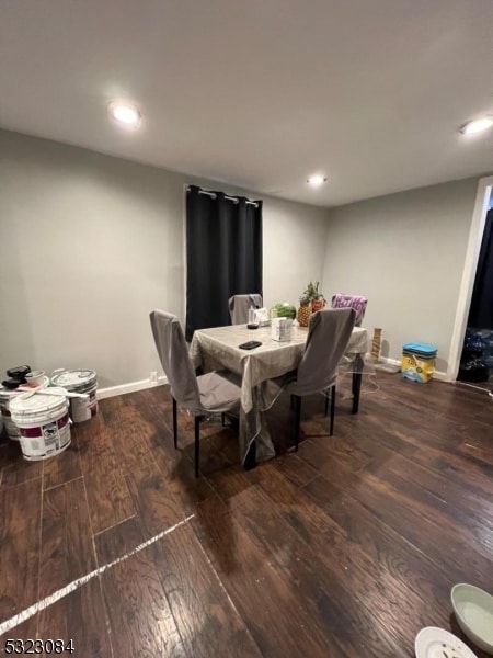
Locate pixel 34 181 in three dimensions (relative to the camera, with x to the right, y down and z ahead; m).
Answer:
(-1.70, -1.18, 2.11)

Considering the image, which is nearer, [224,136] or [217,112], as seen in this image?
[217,112]

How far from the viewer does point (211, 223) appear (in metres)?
3.07

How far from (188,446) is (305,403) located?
1.27 metres

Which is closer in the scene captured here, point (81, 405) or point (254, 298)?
point (81, 405)

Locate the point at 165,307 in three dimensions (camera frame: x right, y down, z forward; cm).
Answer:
(-90, -24, 295)

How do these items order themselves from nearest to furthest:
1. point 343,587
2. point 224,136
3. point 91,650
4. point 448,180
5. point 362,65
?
point 91,650 → point 343,587 → point 362,65 → point 224,136 → point 448,180

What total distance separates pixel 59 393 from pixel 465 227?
4311 mm

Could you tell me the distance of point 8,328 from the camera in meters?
2.16

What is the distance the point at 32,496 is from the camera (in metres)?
1.50

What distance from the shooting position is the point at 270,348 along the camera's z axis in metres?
1.70

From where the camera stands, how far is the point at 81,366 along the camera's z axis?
252 centimetres

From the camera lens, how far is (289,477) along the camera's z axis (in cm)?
167

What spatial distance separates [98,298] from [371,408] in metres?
2.84

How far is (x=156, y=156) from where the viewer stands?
7.88 feet

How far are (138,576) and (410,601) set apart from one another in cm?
111

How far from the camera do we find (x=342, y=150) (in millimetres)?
2266

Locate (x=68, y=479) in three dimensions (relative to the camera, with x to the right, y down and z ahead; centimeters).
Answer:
(-110, 93, 162)

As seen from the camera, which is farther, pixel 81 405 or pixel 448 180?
pixel 448 180

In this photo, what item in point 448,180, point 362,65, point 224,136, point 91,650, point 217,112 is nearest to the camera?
point 91,650

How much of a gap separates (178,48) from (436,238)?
3.29m

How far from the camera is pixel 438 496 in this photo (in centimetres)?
156

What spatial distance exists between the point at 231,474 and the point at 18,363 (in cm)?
203
